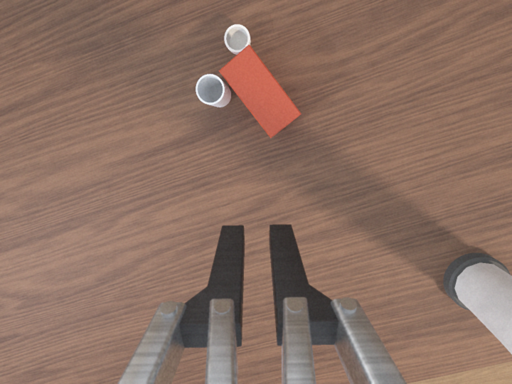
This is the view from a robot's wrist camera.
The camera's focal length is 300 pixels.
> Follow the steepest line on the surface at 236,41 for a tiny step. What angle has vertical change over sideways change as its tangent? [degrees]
~0°
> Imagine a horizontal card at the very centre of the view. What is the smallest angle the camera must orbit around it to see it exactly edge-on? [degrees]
~78°
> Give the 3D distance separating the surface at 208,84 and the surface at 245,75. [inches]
~2.6 in
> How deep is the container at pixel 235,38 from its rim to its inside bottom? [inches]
~0.8 in
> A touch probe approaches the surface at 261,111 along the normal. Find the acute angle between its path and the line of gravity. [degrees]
~0°
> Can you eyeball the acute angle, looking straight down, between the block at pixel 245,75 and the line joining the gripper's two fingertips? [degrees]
~53°
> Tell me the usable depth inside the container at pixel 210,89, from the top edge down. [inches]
~2.3 in
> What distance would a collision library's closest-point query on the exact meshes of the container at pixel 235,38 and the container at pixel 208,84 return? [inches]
~1.6 in
